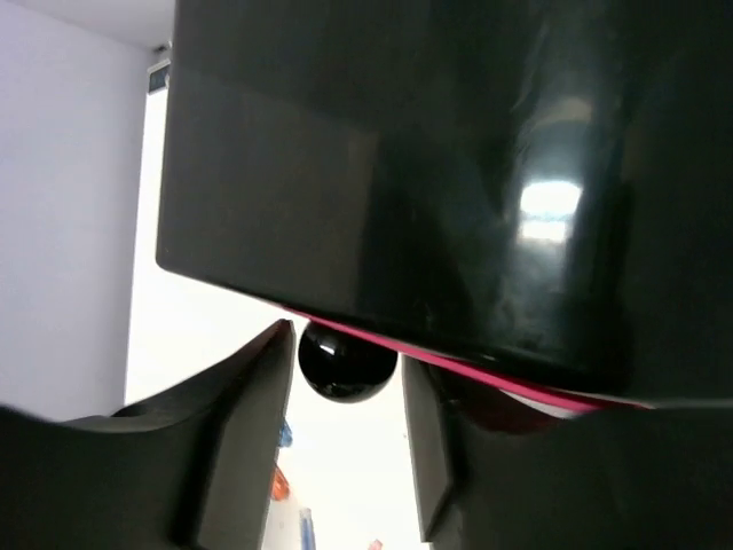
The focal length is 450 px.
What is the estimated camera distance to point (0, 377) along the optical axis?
0.65 m

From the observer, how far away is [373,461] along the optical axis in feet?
1.10

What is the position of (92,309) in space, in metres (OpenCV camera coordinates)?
(-0.446, 0.046, 0.722)

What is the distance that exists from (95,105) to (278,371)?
74.8cm

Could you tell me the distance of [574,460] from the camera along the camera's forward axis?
0.03 meters

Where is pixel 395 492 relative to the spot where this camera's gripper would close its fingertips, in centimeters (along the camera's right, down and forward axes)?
(2.7, 13.4, 17.1)

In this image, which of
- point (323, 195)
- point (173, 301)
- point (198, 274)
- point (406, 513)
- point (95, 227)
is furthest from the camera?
point (95, 227)

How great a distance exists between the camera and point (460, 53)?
72 millimetres

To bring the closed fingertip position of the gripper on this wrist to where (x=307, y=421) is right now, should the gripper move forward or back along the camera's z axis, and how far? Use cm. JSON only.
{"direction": "forward", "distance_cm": 24.4}

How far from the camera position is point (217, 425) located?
68 mm

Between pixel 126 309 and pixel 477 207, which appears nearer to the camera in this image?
pixel 477 207

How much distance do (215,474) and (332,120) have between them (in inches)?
2.74

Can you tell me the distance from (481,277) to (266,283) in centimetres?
6.0

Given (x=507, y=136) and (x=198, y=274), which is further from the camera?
(x=198, y=274)

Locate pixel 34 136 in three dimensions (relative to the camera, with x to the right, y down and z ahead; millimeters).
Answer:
(-475, -207, 634)

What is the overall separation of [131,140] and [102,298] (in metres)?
0.26

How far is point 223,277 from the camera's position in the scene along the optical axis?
0.420ft

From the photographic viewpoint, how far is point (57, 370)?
0.70 m

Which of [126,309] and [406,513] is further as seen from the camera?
[126,309]

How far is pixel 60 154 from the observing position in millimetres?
658

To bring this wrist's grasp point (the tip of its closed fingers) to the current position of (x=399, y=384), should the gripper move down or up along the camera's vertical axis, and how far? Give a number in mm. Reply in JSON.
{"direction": "down", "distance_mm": 57}

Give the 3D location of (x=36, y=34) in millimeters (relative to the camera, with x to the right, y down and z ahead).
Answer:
(-458, -342, 615)

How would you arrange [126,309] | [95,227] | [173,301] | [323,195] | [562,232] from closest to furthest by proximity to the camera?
[562,232]
[323,195]
[173,301]
[95,227]
[126,309]

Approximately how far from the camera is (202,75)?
138 mm

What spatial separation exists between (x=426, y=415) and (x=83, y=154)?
775 mm

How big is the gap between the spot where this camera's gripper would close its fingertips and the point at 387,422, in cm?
19.9

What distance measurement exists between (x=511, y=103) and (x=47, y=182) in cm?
77.4
